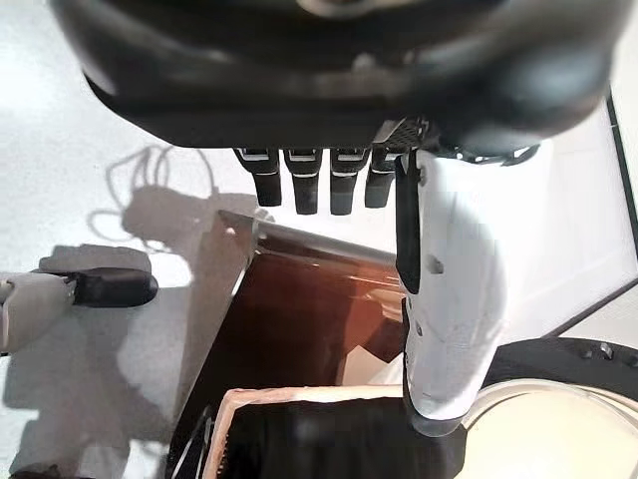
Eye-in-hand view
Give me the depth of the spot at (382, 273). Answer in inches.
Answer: approximately 12.9 in
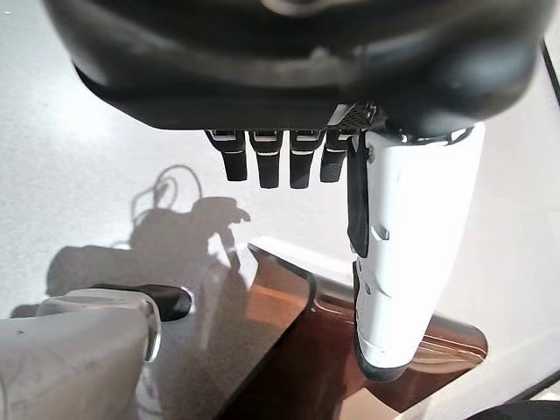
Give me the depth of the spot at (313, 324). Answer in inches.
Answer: approximately 10.8 in
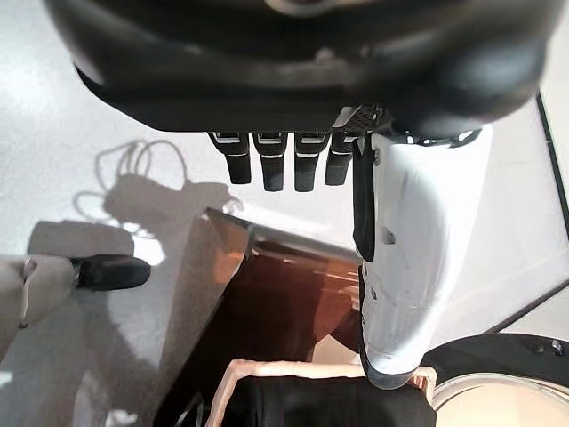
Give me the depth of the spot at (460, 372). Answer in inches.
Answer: approximately 16.5 in
